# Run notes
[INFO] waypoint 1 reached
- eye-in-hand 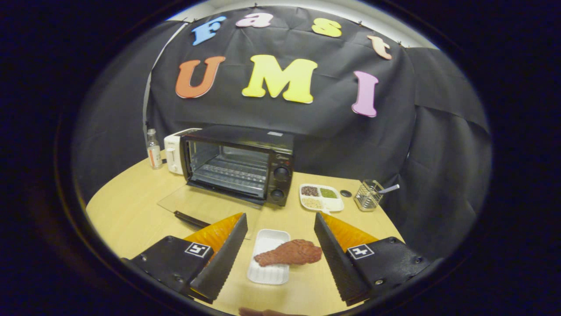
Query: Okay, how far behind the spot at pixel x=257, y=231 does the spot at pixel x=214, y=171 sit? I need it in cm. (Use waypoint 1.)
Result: 14.7
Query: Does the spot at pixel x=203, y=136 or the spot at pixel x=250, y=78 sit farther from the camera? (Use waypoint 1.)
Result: spot at pixel x=250, y=78
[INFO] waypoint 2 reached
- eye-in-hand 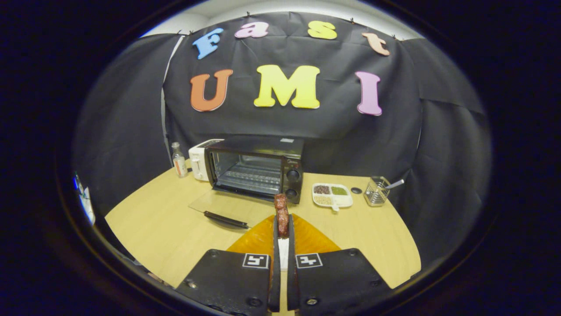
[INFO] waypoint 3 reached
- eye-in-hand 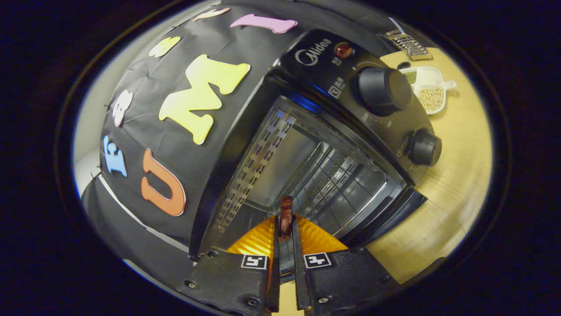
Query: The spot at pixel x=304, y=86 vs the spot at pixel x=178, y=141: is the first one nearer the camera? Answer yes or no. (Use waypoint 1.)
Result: No.
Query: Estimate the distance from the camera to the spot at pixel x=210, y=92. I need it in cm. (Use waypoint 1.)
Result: 58.6
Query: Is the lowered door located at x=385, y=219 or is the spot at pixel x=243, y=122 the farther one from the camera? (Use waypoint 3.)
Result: lowered door located at x=385, y=219
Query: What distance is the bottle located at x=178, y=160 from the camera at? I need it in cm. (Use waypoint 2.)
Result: 52.2
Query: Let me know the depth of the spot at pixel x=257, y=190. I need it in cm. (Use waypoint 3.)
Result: 33.5
